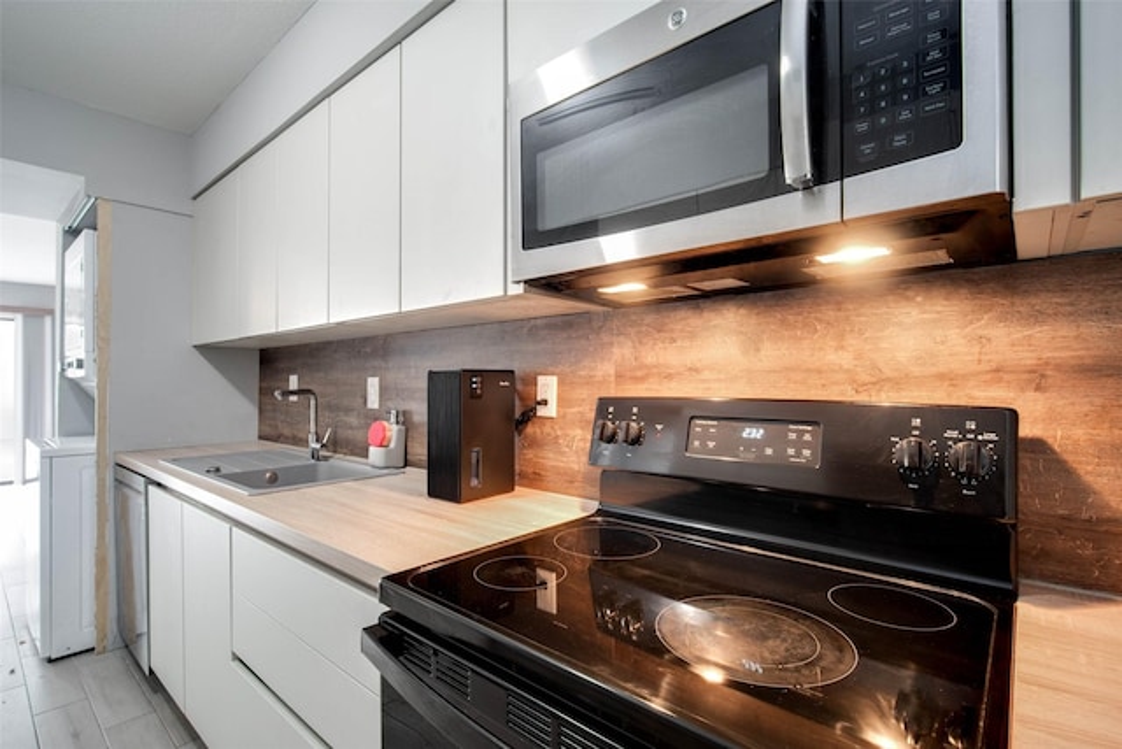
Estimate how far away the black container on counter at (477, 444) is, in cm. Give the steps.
Endpoints: (469, 369), (469, 502)
Physical span ≈ 34.8 cm
Span in the image = 502 − 369 = 133 px
Focal length ≈ 520 px
Depth = focal length × physical span ÷ span in the image = 520 × 34.8 ÷ 133 = 136.1 cm
